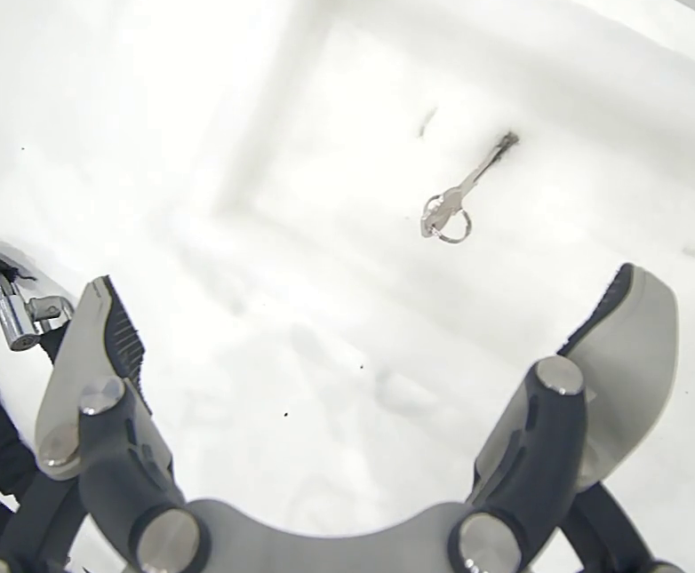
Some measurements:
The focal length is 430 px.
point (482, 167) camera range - 18.8 centimeters.
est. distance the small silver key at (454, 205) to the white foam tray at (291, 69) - 9.7 centimeters.
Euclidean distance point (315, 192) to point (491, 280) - 9.7 centimeters.
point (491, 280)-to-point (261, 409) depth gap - 8.6 centimeters.
